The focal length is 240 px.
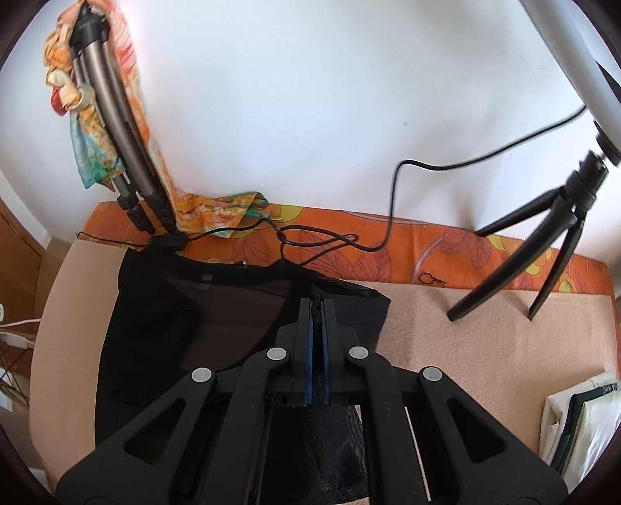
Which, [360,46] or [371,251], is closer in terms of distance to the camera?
[360,46]

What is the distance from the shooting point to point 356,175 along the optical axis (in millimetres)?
228

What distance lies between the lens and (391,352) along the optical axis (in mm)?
181

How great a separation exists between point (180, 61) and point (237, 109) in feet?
0.244

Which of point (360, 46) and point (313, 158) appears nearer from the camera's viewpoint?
point (360, 46)

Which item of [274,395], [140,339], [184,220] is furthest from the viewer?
[184,220]

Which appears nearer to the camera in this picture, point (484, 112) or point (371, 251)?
point (484, 112)

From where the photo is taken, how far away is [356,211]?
0.897 feet

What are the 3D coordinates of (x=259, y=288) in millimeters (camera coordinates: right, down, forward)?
(-51, 40, 221)

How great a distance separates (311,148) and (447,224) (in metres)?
0.184

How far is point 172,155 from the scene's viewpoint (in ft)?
0.766

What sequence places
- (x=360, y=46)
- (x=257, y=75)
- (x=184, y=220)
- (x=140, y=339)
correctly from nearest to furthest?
1. (x=360, y=46)
2. (x=257, y=75)
3. (x=140, y=339)
4. (x=184, y=220)

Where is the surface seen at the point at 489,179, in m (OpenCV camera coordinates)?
(0.178, -0.068, 0.186)

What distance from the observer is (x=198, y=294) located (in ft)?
0.721

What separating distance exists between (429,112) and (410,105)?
17 millimetres

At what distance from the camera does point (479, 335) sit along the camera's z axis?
0.584 ft

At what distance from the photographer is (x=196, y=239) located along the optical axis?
0.832ft

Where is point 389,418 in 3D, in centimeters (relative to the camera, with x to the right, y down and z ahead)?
(1.9, 4.3, 4.6)

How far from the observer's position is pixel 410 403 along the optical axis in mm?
61

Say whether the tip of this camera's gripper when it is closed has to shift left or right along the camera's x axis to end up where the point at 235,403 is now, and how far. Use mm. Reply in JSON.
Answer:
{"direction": "left", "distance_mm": 22}

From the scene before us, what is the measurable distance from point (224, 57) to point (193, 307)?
0.229 metres

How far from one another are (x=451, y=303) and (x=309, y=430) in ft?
0.564

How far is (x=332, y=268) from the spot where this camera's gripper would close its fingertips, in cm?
10.9

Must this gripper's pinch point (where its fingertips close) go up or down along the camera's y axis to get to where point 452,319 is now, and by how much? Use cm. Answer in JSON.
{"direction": "down", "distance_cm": 3.2}

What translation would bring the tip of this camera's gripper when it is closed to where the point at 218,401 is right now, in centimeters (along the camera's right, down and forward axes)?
(-3.1, 1.3, -7.0)

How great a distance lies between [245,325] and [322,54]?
0.230m

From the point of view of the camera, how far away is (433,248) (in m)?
0.241
